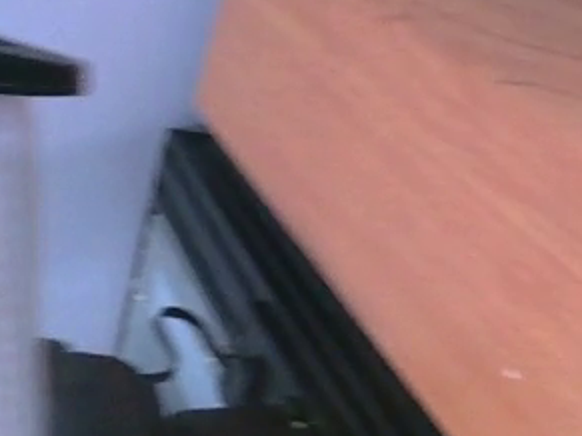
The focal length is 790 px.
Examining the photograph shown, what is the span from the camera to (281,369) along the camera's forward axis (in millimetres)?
399

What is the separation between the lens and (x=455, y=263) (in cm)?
29.3

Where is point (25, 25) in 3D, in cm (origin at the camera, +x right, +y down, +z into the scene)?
(-17.6, -12.8, 53.1)

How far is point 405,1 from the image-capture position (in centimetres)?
33.3

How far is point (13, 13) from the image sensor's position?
52.4 cm

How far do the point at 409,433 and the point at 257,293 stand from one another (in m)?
0.142

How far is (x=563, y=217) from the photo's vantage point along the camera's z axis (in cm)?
24.7

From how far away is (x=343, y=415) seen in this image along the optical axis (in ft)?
1.162

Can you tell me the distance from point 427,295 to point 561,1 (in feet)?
0.392

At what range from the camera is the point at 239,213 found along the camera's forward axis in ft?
1.629

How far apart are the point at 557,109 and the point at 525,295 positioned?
63mm

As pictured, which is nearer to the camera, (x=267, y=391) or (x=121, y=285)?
(x=267, y=391)

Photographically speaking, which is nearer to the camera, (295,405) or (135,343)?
(295,405)

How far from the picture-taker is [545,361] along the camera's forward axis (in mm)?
250

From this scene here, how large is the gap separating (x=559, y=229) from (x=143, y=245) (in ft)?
1.450

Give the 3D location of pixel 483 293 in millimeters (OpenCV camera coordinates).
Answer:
(69, 27, 278)

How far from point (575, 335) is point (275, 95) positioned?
24.4 cm

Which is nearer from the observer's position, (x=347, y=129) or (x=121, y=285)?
(x=347, y=129)

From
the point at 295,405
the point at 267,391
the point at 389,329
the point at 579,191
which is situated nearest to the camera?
the point at 579,191

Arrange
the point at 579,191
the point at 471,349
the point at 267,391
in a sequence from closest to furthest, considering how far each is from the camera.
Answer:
the point at 579,191 → the point at 471,349 → the point at 267,391

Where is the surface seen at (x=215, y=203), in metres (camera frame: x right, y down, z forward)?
(-0.049, -0.009, 0.513)

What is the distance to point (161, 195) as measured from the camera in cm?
60.6

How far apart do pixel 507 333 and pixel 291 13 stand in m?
0.233
